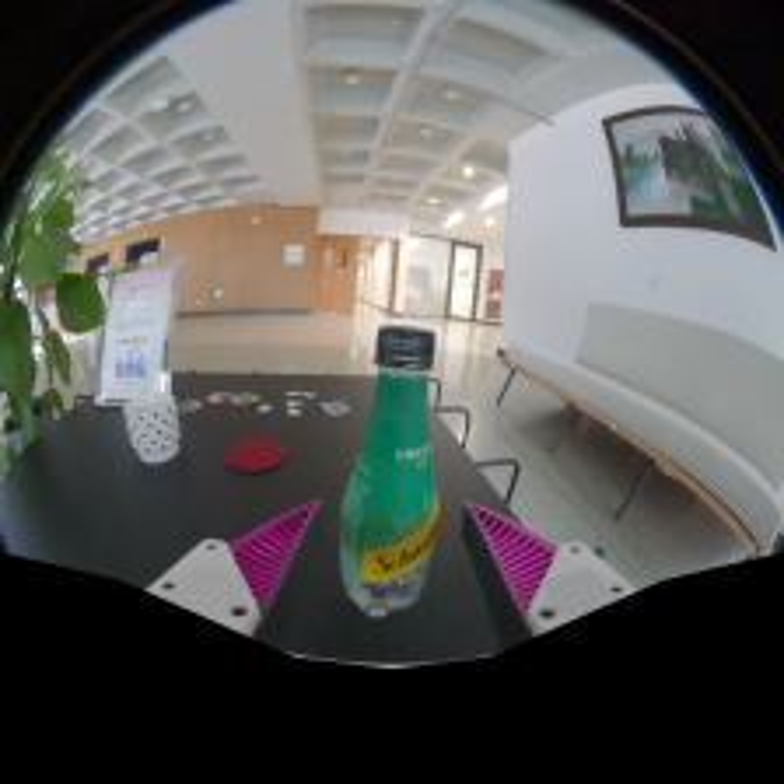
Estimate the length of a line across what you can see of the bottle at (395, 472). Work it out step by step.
Actual span ≈ 4.2 cm
Endpoints: (355, 472), (432, 472)
Apparent span = 432 - 355 = 77 px
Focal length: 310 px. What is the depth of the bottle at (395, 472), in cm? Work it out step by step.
Distance from the camera = focal length · actual span / apparent span = 310 · 4.2 / 77 = 16.9 cm
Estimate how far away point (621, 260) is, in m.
1.57
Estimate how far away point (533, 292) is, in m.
2.78
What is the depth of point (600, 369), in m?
1.69
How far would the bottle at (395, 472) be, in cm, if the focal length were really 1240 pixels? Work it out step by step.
Distance from the camera = focal length · actual span / apparent span = 1240 · 4.2 / 77 = 67.6 cm
